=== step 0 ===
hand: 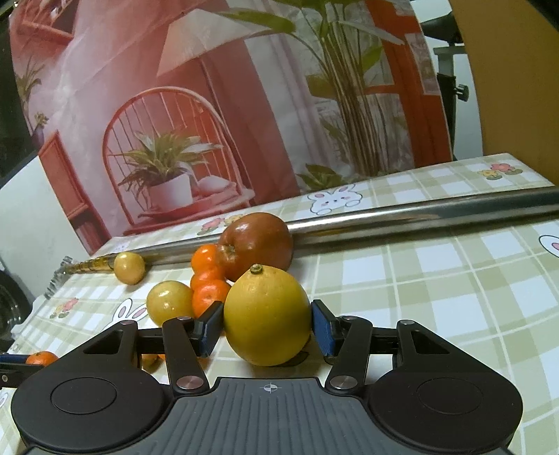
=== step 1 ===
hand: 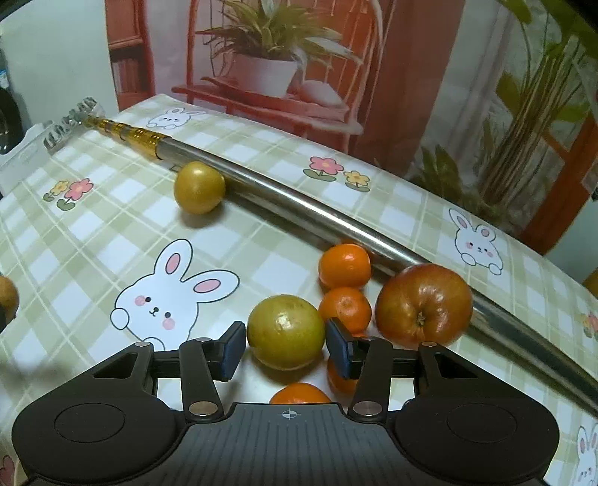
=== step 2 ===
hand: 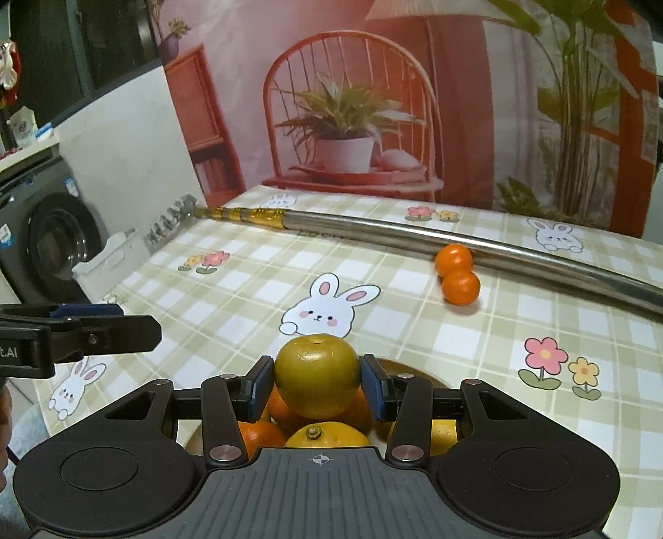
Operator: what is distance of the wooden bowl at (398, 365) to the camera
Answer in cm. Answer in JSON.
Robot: {"result_cm": 19.8}
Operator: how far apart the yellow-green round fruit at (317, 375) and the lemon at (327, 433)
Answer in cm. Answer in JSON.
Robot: {"result_cm": 2.8}
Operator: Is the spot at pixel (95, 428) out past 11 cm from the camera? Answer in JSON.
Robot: {"result": false}
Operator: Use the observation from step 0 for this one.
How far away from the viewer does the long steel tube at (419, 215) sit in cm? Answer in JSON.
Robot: {"result_cm": 20.4}
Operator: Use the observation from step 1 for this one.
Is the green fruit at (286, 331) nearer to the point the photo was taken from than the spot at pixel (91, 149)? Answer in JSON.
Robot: {"result": true}
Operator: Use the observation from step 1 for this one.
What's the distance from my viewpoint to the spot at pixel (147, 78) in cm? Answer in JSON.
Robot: {"result_cm": 56.1}
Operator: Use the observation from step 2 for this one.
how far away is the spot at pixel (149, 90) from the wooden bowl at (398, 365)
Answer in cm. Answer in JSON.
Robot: {"result_cm": 146.7}
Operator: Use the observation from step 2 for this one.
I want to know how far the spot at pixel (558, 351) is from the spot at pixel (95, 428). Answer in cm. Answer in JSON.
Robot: {"result_cm": 29.2}
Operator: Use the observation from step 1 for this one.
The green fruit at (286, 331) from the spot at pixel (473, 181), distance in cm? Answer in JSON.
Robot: {"result_cm": 50.8}
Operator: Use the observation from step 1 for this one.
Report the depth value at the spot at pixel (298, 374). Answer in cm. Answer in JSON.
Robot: {"result_cm": 17.3}
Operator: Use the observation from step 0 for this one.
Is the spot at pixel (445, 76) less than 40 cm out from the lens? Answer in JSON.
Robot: {"result": false}
